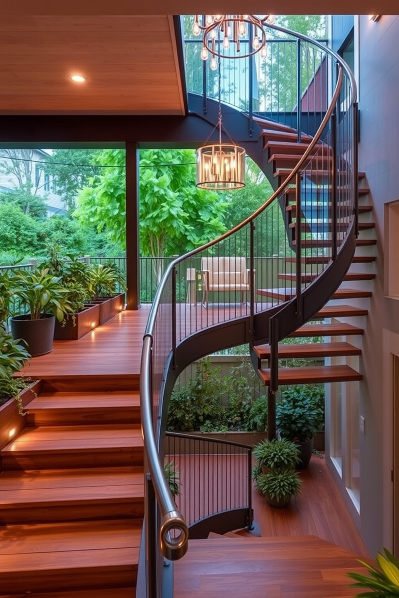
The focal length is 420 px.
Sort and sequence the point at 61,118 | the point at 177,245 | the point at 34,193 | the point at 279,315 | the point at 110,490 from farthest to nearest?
the point at 34,193 > the point at 177,245 > the point at 61,118 > the point at 279,315 > the point at 110,490

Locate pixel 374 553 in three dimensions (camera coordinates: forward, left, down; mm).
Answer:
(4438, -1867, 2712)

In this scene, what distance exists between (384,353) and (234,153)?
2588mm

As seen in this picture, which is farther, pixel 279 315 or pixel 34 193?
pixel 34 193

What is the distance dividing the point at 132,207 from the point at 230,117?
1961 millimetres

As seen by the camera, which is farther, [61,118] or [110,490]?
[61,118]

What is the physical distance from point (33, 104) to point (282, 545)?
5.85m

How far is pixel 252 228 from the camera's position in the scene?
382cm

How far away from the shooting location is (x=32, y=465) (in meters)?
2.69

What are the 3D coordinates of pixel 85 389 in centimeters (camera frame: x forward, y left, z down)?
(332, 91, 72)

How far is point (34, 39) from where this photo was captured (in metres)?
3.78

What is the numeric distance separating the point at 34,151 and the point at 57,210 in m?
2.12

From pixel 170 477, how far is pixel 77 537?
260 cm

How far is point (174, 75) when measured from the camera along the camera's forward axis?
4.54 m

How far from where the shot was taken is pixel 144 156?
10641 mm

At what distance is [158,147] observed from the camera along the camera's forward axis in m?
6.36

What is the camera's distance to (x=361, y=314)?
4.56 meters

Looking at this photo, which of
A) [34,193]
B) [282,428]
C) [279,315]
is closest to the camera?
[279,315]

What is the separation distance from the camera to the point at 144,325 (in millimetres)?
5492

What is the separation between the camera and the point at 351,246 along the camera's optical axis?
3.92 m

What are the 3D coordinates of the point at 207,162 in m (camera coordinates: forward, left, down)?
(4.47, -0.09, -1.47)

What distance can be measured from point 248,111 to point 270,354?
3930 millimetres

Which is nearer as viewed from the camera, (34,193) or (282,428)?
(282,428)
